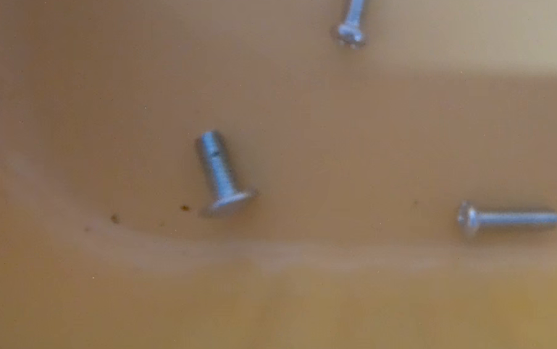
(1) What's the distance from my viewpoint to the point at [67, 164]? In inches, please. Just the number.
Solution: 3.9
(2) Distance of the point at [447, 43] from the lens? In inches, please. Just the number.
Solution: 3.3
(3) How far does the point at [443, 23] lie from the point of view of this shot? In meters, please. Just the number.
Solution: 0.083
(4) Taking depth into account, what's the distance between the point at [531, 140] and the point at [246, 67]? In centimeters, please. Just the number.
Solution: 6.4
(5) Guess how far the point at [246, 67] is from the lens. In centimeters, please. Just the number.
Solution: 9.1
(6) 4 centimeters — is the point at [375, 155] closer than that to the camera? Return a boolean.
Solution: false
